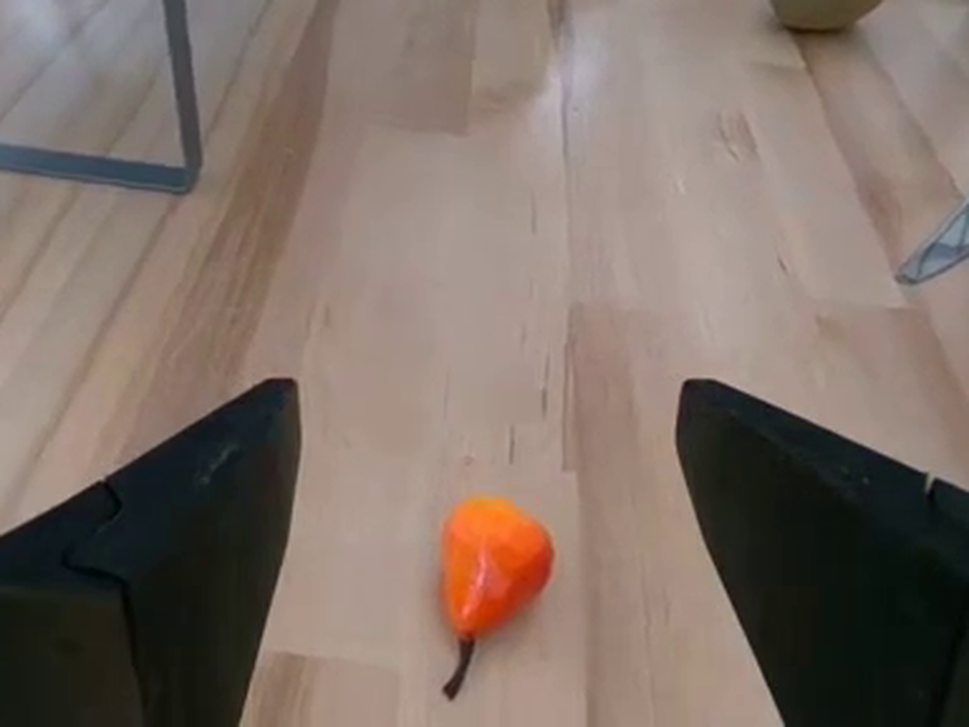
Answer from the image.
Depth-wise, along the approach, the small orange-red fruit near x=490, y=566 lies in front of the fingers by 7.2 cm.
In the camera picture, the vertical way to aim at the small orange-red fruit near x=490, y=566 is down.
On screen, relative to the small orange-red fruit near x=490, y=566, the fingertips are higher.
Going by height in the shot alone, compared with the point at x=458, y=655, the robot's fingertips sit higher.
